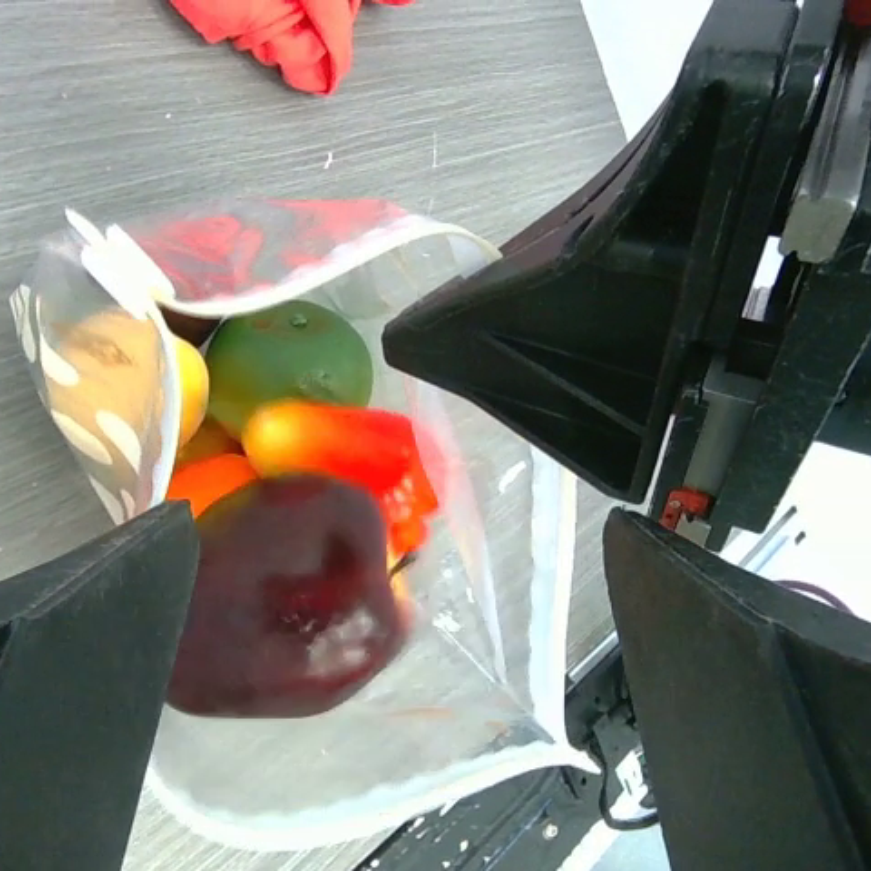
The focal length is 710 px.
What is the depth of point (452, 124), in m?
0.523
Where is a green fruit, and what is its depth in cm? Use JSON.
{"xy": [293, 349], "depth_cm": 30.5}
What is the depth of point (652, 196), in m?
0.116
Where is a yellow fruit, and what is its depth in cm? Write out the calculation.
Pixel: (193, 367)
Edge pixels: (190, 345), (194, 433)
Size in the image = √((194 - 190)² + (433 - 345)²) = 88 px
Actual size ≈ 3.5 cm
Depth = focal length · actual size / size in the image = 710 · 3.5 / 88 = 28.2 cm
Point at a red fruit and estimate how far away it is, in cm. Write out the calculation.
Pixel: (293, 617)
Edge pixels: (287, 478), (287, 715)
Size in the image = 715 - 478 = 237 px
Actual size ≈ 7.3 cm
Depth = focal length · actual size / size in the image = 710 · 7.3 / 237 = 21.9 cm
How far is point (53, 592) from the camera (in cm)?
9.4
